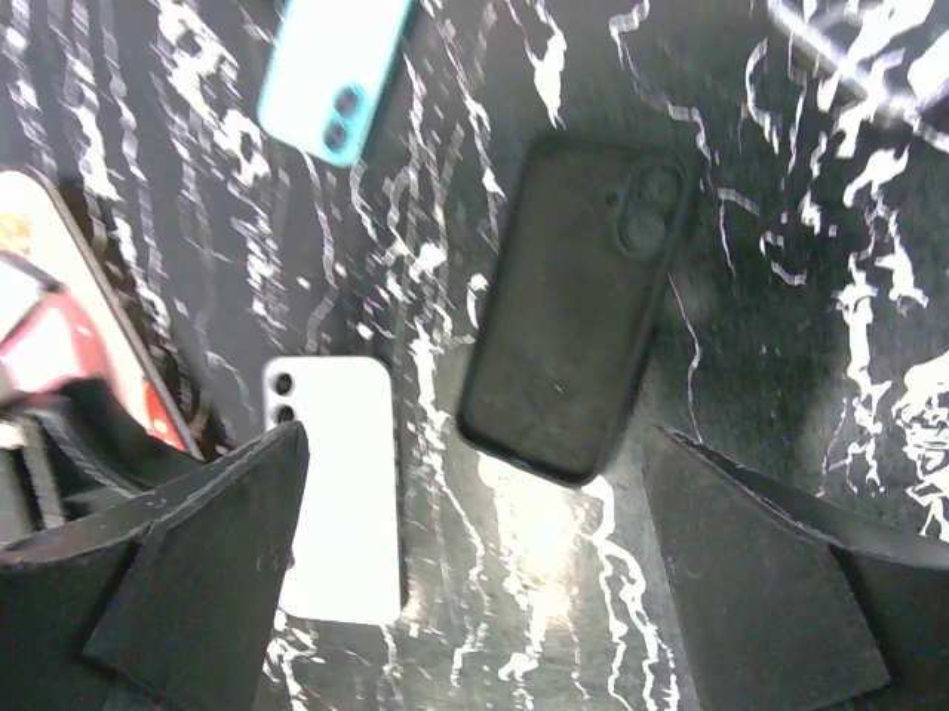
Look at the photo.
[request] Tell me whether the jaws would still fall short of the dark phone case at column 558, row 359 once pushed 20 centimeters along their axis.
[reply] No
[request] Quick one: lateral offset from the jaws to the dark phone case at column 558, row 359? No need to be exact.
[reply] Just about 4 centimeters right.
